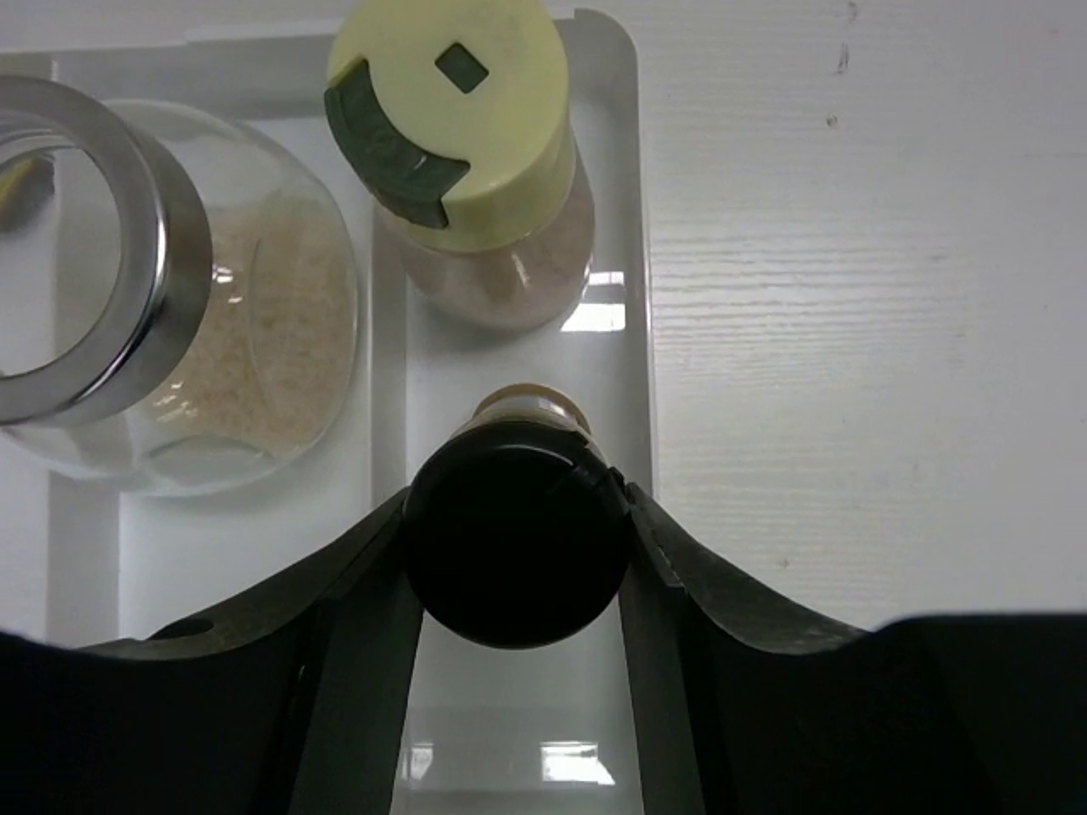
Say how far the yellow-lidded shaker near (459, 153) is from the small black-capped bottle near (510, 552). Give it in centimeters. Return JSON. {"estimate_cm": 7.3}
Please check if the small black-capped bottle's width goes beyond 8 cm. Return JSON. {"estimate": false}
